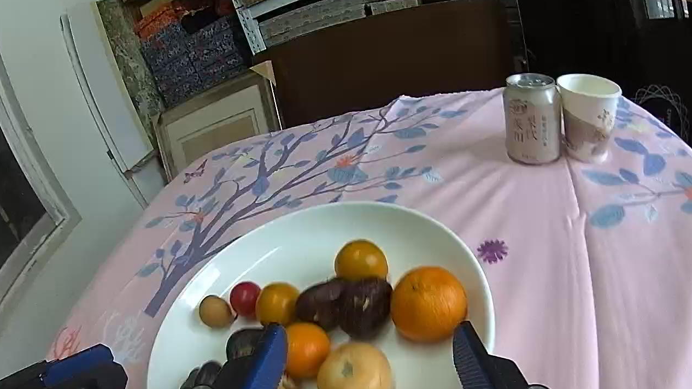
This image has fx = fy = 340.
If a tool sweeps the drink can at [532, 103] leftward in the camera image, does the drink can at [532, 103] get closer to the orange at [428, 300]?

Yes

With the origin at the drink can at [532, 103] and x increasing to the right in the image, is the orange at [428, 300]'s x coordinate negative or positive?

Negative

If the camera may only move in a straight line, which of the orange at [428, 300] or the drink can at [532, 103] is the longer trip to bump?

The drink can

